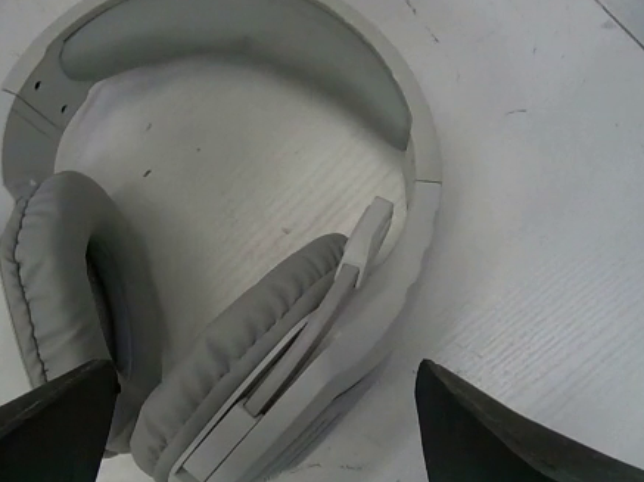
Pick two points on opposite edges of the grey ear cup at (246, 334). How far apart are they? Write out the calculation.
Physical span: about 10.3 cm
Opposite edges: (137, 463), (331, 235)
Apparent span = sqrt((331 - 137)^2 + (463 - 235)^2) = 299 px
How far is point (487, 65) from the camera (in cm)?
24.8
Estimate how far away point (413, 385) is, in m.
0.267
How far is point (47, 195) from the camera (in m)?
0.209
